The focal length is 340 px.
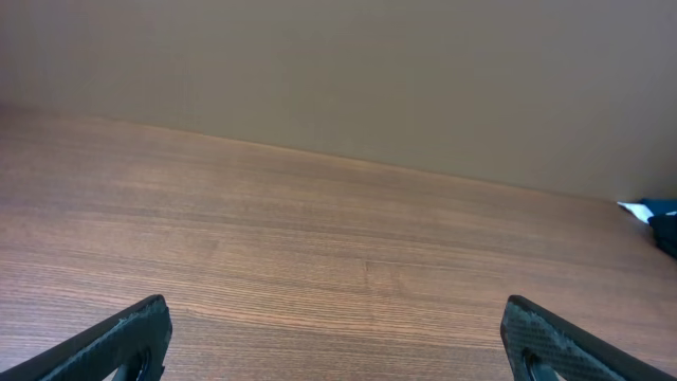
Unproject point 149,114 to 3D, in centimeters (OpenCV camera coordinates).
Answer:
(-31.9, -12.9, 57.5)

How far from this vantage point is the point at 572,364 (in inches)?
2.68

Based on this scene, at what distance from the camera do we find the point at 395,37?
0.522m

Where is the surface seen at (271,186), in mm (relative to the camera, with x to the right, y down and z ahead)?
(-96, -7, 489)

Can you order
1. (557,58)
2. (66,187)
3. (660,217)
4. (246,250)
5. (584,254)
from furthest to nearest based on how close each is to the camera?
(660,217) → (557,58) → (584,254) → (66,187) → (246,250)

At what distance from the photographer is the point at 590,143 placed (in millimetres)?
635

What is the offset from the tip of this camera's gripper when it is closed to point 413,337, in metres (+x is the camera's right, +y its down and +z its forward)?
(0.068, 0.099, 0.216)

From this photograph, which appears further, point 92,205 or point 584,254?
point 584,254

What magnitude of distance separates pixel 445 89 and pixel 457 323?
0.384 meters

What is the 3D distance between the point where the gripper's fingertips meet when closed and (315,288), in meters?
0.252

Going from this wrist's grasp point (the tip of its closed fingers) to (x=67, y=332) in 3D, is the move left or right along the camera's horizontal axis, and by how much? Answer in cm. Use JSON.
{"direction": "left", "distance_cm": 20.0}

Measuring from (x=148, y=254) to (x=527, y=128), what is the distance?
619 mm

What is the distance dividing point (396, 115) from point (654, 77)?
1.429 feet

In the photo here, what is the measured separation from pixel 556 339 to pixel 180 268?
0.325m

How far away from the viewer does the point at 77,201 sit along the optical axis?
0.378 m

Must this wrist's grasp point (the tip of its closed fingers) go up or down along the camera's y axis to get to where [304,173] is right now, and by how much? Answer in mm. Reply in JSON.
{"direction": "up", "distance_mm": 63}

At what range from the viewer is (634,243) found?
567 mm

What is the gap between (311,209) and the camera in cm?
46.1

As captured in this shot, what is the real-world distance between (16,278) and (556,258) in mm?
605

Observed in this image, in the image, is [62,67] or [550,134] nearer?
[62,67]

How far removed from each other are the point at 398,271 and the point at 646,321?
302 mm

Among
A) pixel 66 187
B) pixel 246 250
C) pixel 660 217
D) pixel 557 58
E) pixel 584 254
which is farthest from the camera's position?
pixel 660 217

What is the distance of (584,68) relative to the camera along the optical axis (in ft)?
1.829

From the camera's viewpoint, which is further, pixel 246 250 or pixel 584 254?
pixel 584 254

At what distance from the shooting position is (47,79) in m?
0.536

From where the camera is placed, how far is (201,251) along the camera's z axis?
0.351 metres

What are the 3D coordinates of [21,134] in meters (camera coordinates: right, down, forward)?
(-0.443, -0.079, 0.474)
